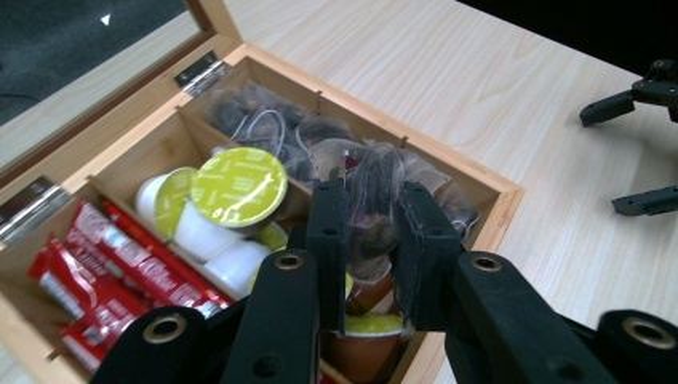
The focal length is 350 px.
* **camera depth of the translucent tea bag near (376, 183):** 10.6 cm.
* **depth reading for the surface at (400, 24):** 41.5 cm.
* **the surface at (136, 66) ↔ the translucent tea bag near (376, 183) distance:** 36.9 cm.
